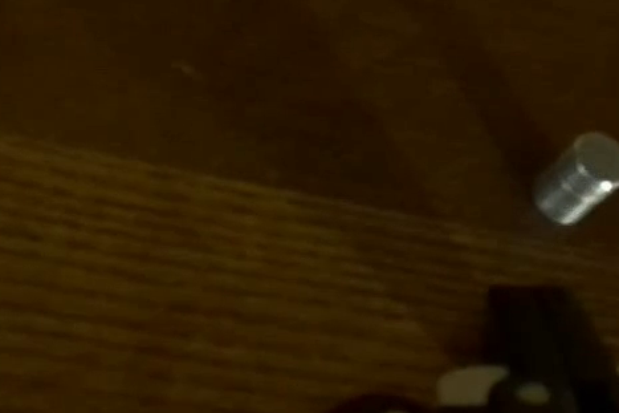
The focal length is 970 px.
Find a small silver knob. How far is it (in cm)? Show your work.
Location: (579, 181)
Endpoints: (545, 216), (617, 143)
Apparent size = sqrt((617 - 545)^2 + (216 - 143)^2) = 103 px
True size ≈ 2.2 cm
Distance = focal length * true size / apparent size = 970 * 2.2 / 103 = 20.7 cm
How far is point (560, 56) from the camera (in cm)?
24.0
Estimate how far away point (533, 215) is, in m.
0.215
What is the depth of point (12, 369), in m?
0.169
